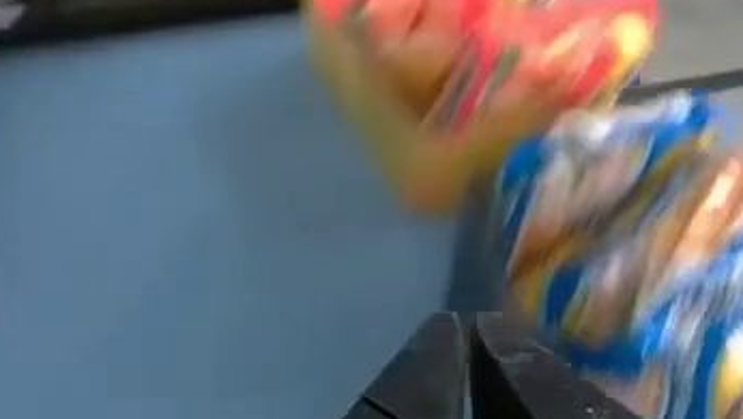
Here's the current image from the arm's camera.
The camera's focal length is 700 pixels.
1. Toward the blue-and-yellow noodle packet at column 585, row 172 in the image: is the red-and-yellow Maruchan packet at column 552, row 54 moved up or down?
down
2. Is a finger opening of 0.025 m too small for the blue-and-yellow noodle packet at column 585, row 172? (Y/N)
Y
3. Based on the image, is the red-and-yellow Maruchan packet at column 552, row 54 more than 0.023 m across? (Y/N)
Y
